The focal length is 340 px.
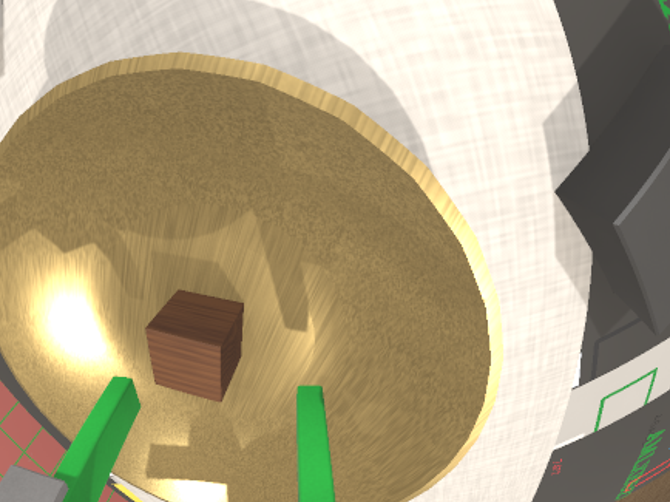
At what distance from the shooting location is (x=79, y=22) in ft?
0.238

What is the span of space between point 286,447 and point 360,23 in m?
0.154

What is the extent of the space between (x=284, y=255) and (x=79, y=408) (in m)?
0.118

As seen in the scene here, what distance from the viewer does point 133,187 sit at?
0.086m

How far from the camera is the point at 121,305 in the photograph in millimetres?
110

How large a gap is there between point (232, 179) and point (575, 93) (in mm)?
105

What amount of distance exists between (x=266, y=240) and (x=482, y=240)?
66 millimetres

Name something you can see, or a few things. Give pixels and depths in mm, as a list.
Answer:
- block (196,343): 85 mm
- bowl (260,235): 97 mm

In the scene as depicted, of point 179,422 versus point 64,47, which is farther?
point 179,422

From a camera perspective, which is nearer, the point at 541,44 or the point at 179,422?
the point at 541,44

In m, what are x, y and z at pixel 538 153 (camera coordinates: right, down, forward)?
(0.061, -0.031, 0.087)

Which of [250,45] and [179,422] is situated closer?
[250,45]

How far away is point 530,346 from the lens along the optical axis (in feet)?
0.370

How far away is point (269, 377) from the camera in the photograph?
0.120 meters

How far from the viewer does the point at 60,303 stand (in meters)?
0.099

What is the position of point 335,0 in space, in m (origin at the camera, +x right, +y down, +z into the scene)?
(0.003, -0.068, 0.074)

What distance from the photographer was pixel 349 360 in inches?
4.39

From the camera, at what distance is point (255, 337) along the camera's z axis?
0.369ft
